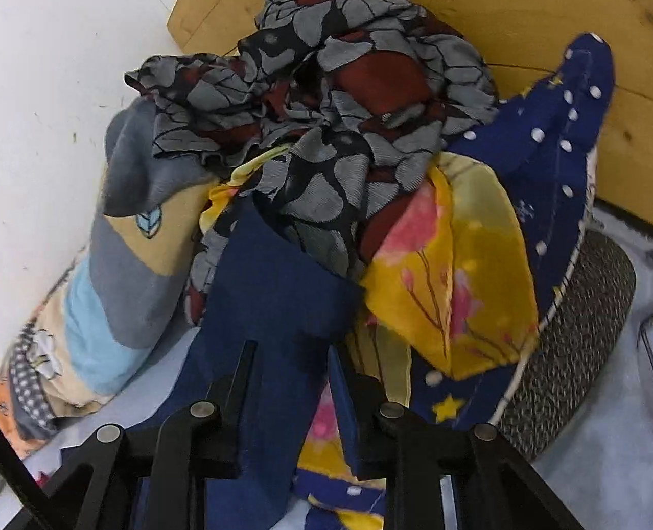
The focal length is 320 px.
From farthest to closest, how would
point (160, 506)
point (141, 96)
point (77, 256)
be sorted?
point (77, 256)
point (141, 96)
point (160, 506)

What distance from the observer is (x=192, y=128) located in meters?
0.25

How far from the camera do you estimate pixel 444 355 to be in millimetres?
138

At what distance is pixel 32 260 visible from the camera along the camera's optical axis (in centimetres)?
67.5

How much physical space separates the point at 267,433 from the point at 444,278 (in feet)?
0.44

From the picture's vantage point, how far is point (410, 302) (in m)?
0.14

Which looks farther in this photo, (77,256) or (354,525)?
(77,256)

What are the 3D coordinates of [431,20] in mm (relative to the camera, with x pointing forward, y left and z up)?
(168, -82, 176)

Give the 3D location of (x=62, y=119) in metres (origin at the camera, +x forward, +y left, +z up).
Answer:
(0.586, 0.740, 0.427)

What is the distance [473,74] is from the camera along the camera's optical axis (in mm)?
176

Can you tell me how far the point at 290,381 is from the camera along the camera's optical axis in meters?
0.16

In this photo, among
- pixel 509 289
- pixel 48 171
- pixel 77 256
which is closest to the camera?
pixel 509 289

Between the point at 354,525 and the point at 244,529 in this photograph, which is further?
the point at 244,529

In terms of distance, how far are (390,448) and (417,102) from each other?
18.7cm

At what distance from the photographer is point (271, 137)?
25.5 centimetres

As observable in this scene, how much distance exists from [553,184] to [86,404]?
62.5 cm

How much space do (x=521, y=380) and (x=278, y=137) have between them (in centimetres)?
24.7

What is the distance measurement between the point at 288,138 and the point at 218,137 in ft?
0.24

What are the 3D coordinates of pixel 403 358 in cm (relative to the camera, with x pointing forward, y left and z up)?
(14.5, -3.8, -4.5)

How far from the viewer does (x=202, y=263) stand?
26.6 cm

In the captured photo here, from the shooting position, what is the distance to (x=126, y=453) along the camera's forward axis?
0.06m

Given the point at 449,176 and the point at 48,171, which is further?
the point at 48,171

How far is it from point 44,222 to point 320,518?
103.6 centimetres
